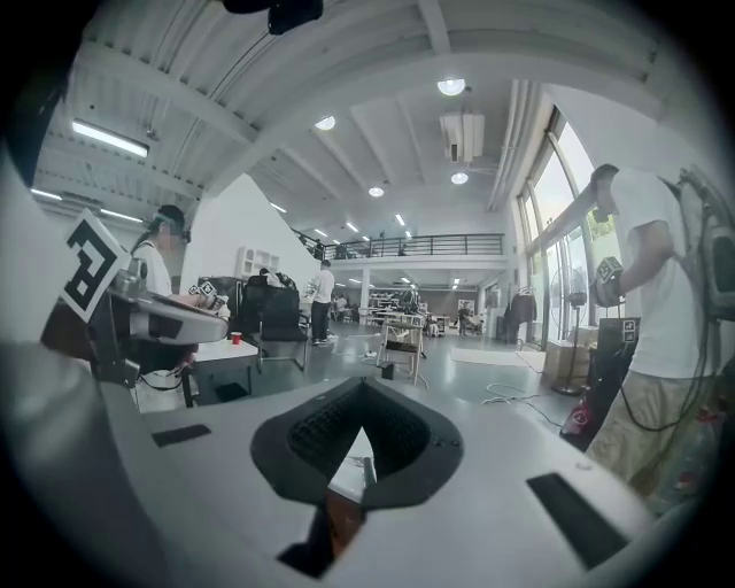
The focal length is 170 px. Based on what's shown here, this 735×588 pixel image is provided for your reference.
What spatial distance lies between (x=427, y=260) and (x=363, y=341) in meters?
3.57

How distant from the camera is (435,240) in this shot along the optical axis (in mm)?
5701

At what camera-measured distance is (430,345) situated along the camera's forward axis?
148.11 inches

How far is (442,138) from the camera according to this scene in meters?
3.63

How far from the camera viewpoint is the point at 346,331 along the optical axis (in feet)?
15.72

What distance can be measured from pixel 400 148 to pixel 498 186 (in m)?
3.17

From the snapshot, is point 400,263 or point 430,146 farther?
point 400,263

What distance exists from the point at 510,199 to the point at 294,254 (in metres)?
6.46

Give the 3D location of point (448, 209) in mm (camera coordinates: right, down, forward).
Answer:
(2882, -2959, 5531)

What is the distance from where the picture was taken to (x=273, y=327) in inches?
75.98

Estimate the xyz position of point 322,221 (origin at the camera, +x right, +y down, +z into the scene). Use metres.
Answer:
(-2.071, -3.282, 7.511)

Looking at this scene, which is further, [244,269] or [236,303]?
[244,269]

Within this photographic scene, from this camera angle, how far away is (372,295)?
6.59 meters

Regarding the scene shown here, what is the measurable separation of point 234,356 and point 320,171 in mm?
6860

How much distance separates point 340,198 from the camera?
22.631 ft

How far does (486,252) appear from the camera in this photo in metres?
4.90

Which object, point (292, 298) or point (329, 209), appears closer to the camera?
point (292, 298)
